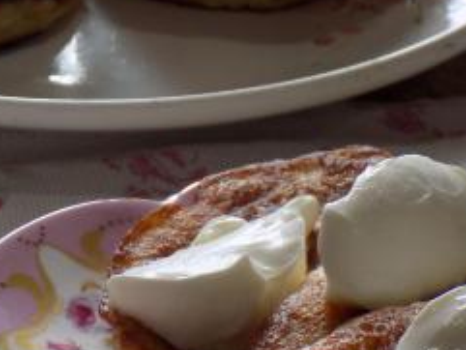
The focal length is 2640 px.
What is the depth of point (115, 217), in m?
0.59
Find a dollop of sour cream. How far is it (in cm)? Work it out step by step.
Location: (221, 281)
Opposite edges: (142, 321), (316, 223)
Span in pixels = √((316 - 142)² + (321 - 223)²) = 200 px
Physical span ≈ 3.9 cm
Distance = focal length · physical span / span in pixels = 2640 · 3.9 / 200 = 51.5 cm
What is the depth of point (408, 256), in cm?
50.8
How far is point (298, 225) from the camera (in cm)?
53.4
